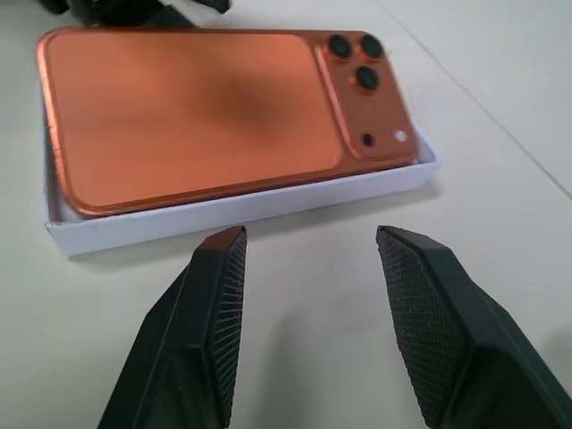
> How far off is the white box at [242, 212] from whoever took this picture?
14.8 cm.
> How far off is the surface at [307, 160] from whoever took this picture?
15.9 cm.
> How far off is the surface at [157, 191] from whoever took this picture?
13.0 cm.
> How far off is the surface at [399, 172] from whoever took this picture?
17.7 cm.
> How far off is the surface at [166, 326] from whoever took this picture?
6.2 cm.
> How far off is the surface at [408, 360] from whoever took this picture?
7.9 cm.
